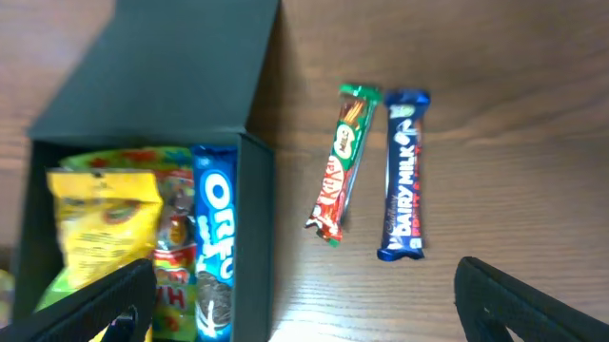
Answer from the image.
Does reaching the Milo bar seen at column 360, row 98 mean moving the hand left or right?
right
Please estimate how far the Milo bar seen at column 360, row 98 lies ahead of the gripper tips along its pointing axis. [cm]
20.1
